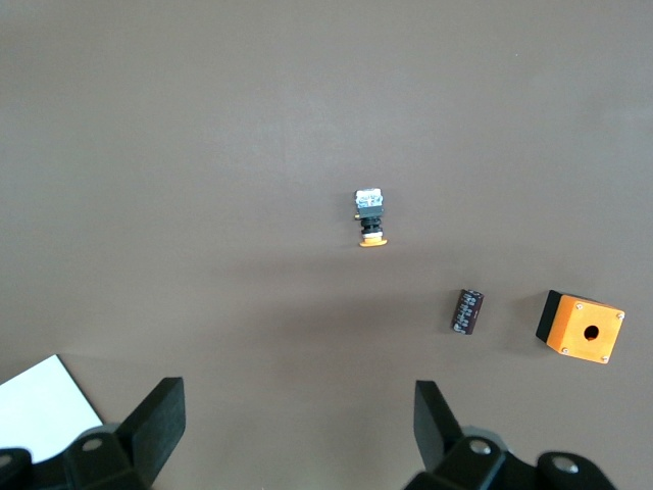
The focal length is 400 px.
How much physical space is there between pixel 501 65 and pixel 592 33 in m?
0.13

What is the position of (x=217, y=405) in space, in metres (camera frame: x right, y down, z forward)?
(-0.174, 0.249, 0.615)

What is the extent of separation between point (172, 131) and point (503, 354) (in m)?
0.59

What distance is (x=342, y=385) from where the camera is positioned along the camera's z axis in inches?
24.08

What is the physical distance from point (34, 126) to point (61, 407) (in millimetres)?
403

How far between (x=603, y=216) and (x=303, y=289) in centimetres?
45.2

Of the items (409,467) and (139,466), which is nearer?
(139,466)

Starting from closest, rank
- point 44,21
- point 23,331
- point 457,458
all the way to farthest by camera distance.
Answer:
point 457,458 → point 44,21 → point 23,331

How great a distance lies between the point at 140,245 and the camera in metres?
0.58

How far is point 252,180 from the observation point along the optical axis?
0.56 m

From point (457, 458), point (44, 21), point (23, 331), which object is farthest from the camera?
point (23, 331)

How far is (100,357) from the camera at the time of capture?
603 millimetres

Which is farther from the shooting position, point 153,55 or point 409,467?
point 409,467

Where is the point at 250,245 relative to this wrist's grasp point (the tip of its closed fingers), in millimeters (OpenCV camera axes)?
(-104, -61, 414)

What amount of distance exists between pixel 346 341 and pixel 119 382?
35.8 cm

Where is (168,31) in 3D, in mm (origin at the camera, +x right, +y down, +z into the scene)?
(-219, -294, 534)

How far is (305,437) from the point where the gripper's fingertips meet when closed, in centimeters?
52.2

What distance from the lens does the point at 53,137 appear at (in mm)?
555

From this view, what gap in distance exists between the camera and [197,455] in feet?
2.06

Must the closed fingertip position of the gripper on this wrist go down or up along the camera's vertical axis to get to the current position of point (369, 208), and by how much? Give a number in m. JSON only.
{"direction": "up", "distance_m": 0.111}

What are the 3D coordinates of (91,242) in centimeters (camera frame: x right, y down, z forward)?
(-35.0, -0.6, 57.7)

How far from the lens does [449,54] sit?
53.8 cm

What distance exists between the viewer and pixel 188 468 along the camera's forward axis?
63.2 centimetres

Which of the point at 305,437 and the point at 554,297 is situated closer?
the point at 554,297

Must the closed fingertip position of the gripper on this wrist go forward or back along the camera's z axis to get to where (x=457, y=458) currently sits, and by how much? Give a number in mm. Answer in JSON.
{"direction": "back", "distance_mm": 63}

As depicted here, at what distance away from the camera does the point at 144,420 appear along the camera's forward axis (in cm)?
12.0

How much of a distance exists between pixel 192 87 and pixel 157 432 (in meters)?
0.52
